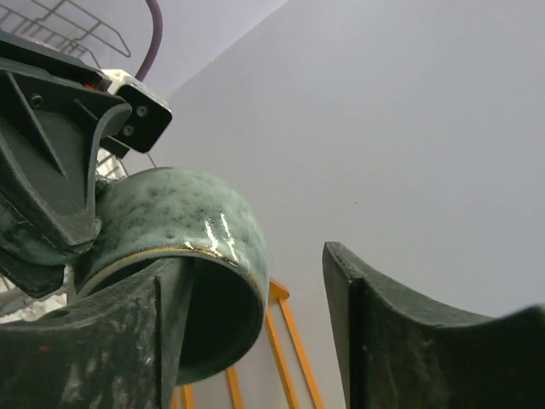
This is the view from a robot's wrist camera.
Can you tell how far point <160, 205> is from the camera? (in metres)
0.136 m.
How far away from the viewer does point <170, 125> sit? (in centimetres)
92.0 cm.
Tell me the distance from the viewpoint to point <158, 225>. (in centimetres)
12.9 cm.
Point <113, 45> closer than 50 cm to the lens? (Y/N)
N.
